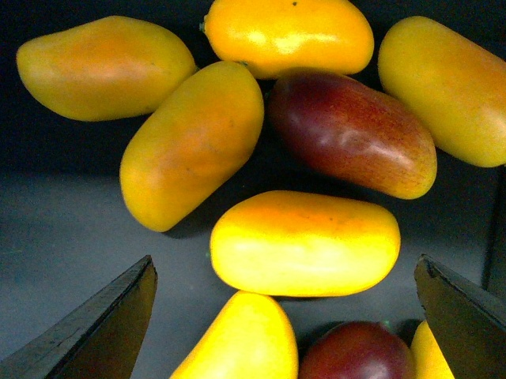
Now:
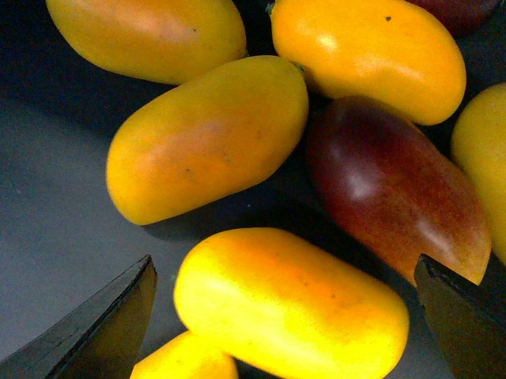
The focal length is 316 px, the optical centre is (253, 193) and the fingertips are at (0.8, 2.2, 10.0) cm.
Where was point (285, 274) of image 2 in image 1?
[289, 216]
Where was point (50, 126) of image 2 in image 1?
[54, 185]
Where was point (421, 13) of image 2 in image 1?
out of view
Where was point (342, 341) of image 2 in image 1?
[350, 247]
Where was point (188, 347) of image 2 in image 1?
[239, 303]
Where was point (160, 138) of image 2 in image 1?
[158, 153]
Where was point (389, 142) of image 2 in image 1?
[329, 93]
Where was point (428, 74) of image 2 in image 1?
[340, 34]
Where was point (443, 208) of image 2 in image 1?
[386, 126]
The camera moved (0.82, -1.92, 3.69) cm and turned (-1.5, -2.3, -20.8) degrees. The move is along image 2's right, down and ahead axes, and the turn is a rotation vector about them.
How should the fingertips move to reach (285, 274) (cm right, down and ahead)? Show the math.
Match in image 1: (289, 216)
Lens distortion: small
With the camera's turn undone = (289, 216) rotated by (1.5, 2.3, 20.8) degrees = (292, 222)
Shift in y = 222 − 274 = -52 px
Pixels from centre = 222 − 193 = 29 px
Depth = (focal length × move down − pixels from centre × move ahead) ÷ shift = (316 × (-1.92) − 29 × 3.69) ÷ (-52) = (-606.72 − 107.01) ÷ (-52) = -713.73 ÷ (-52) = 13.7 cm
Right of the camera = (x − centre x) × depth ÷ focal length = (285 − 253) × 13.7 ÷ 316 = 1.4 cm
Down from the camera = (y − centre y) × depth ÷ focal length = (274 − 193) × 13.7 ÷ 316 = 3.5 cm
From the fingertips = (right, down, depth) − fingertips = (1.4, 3.5, 13.7) − (0.8, 2.2, 10.0) = (0.6, 1.3, 3.7) cm
If I closed now, would that point be between the fingertips? no
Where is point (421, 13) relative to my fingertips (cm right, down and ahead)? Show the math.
Match in image 1: out of view, so can't triangulate
Depth ≈ 16.4 cm
Right of the camera ≈ 8.8 cm
Down from the camera ≈ -9.5 cm
From the fingertips = (right, down, depth) − fingertips = (8.8, -9.5, 16.4) − (0.8, 2.2, 10.0) = (8.0, -11.7, 6.4) cm
If I closed now, would that point be between the fingertips? no
